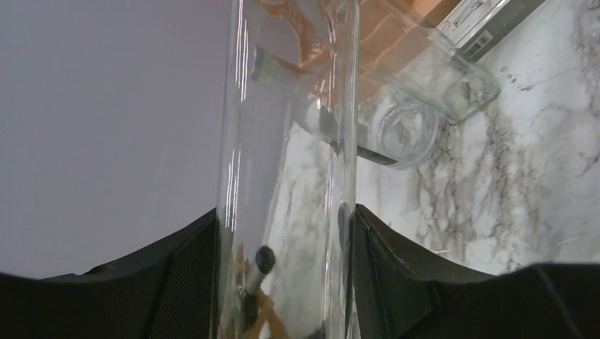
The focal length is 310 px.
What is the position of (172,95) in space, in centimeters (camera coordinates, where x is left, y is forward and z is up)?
(25.0, 58.5, 14.9)

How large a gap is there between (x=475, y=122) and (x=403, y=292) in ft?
1.021

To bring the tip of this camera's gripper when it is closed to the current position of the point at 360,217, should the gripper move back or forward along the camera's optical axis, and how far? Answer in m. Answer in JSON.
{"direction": "back", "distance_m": 0.027}

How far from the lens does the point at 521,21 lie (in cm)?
30.7

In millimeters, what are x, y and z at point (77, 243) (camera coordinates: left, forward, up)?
(386, 519, -120)

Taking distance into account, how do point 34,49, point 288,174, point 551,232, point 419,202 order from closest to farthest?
point 288,174, point 551,232, point 419,202, point 34,49

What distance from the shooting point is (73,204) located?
1.687ft

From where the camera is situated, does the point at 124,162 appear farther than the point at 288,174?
Yes

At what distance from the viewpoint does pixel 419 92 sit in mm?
298

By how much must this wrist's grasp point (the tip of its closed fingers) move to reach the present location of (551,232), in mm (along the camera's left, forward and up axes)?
(-207, 94, -28)

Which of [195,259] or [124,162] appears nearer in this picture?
[195,259]

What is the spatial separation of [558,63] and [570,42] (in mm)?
19

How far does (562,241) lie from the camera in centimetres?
23.6

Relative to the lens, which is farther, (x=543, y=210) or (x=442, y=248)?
(x=442, y=248)

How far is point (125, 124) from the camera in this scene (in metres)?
0.547

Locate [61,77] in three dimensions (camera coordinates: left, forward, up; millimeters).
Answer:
(396, 496, 158)

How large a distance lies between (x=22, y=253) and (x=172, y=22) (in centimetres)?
47.2

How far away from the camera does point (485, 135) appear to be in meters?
0.309

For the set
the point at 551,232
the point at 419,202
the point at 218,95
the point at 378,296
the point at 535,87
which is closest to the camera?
the point at 378,296

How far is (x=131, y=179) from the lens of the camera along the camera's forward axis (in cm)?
55.7

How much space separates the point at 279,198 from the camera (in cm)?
11.0

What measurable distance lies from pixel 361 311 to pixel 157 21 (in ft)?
2.084

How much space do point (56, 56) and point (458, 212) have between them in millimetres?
632

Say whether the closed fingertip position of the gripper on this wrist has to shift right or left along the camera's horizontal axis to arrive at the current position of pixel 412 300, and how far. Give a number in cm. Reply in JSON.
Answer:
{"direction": "right", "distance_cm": 3.0}

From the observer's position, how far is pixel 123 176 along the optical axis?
1.805 feet

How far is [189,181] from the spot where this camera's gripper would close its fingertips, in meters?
0.509

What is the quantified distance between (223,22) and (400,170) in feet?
1.593
